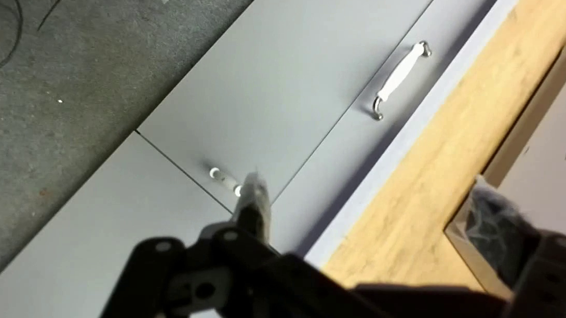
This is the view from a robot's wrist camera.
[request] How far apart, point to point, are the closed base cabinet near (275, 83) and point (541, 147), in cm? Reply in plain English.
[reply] The direct distance between the closed base cabinet near (275, 83) and point (541, 147) works out to 43.0 centimetres.
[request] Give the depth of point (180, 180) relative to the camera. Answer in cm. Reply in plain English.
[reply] Point (180, 180) has a depth from the camera of 69.7 centimetres.
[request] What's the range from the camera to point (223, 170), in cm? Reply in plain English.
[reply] Seen from the camera, point (223, 170) lies at a depth of 64.3 centimetres.
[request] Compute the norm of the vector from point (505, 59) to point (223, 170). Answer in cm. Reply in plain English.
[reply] The estimated distance from point (223, 170) to point (505, 59) is 45.8 centimetres.
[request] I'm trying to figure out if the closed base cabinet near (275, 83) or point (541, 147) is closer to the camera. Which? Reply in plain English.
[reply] Comparing the closed base cabinet near (275, 83) with point (541, 147), the nearer to the camera is point (541, 147).
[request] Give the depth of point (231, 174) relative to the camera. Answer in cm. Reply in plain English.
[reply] Relative to the camera, point (231, 174) sits at a depth of 62.8 centimetres.
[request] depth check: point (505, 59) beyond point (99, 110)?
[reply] No.
